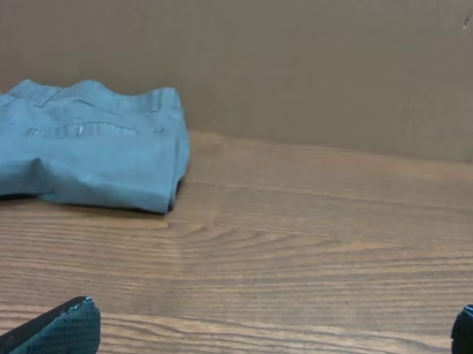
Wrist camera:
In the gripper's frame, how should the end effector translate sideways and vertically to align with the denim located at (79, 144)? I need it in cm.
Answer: 22.9 cm left, then 7.2 cm down
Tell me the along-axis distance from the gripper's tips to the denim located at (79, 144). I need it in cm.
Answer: about 33.1 cm
